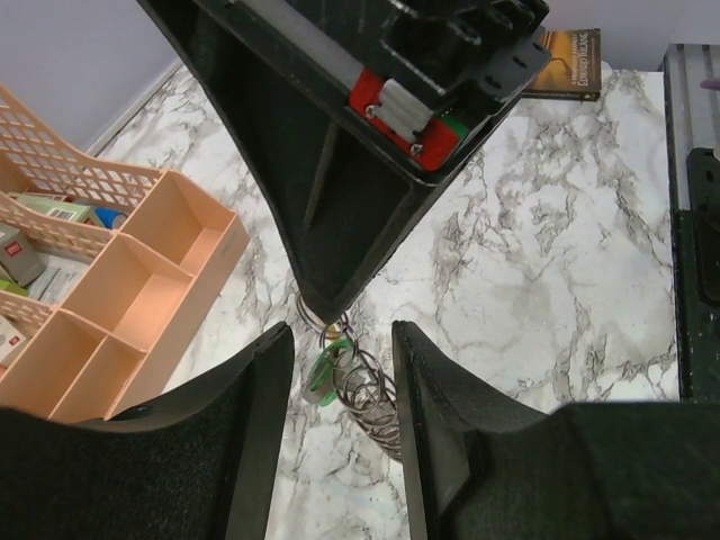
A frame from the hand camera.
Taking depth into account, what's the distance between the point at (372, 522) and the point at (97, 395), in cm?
About 24.4 cm apart.
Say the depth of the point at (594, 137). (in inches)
I'd estimate 20.1 in.
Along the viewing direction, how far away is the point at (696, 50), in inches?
Close to 22.6 in.
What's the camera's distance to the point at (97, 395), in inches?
About 14.2 in.
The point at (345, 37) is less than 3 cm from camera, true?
No.
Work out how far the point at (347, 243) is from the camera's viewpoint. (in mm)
It's 119 mm away.
